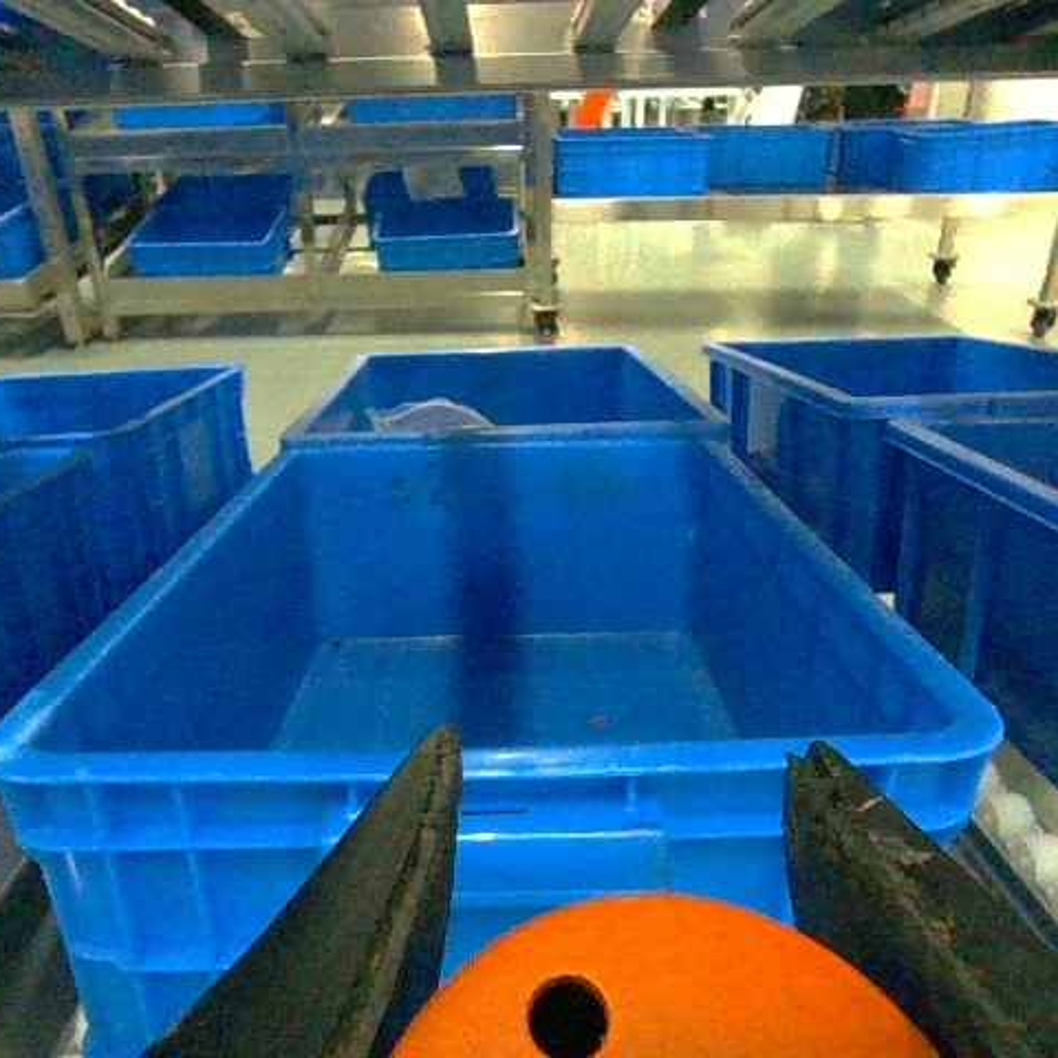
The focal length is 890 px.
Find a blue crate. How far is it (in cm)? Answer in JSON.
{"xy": [501, 759], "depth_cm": 27.3}
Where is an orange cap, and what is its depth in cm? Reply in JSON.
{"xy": [664, 979], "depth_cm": 6.5}
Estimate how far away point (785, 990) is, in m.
0.069
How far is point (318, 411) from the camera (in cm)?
80.4
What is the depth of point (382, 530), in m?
0.687
